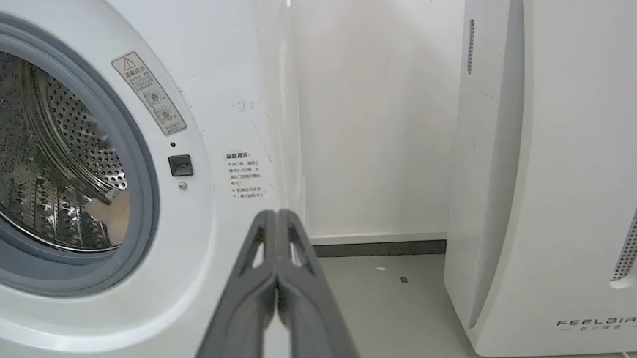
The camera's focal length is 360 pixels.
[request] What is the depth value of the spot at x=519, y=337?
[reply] 654 mm.
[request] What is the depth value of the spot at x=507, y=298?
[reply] 610 mm.
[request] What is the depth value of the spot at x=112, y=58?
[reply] 313 mm.
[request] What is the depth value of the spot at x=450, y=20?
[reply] 791 mm.
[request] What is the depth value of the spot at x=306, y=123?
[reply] 857 mm.
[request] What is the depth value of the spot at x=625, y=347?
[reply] 666 mm.
